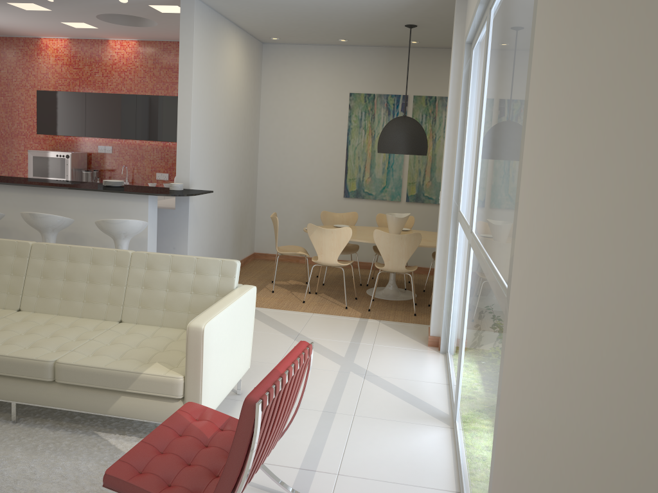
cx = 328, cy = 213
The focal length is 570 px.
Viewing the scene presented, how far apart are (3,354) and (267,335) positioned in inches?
91.8

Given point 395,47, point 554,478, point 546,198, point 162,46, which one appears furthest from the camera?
point 162,46

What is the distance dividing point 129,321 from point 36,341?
0.60 m

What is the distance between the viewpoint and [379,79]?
8.05m

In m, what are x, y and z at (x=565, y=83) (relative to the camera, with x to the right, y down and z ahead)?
(0.45, -0.24, 1.08)

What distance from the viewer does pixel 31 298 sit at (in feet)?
13.3

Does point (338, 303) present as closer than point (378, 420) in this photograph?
No

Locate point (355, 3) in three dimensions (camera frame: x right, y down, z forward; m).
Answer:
(0.26, -2.12, 5.75)

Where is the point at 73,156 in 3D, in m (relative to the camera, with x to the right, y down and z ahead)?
(-3.82, -0.85, 8.51)

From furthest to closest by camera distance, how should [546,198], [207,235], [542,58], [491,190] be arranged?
[207,235], [491,190], [542,58], [546,198]

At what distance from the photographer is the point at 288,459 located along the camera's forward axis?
316 cm

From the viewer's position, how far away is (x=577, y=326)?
88cm

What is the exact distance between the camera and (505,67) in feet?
8.23

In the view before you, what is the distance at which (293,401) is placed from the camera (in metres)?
2.69

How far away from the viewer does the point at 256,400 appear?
81.4 inches

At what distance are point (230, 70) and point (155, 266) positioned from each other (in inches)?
146

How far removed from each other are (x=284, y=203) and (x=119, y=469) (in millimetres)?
6284

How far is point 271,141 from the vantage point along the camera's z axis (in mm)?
8399

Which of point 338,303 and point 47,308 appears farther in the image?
point 338,303

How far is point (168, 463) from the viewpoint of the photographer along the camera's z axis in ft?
7.85

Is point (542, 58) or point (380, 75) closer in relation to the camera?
point (542, 58)

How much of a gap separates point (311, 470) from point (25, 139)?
807cm

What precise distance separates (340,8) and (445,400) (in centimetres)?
405
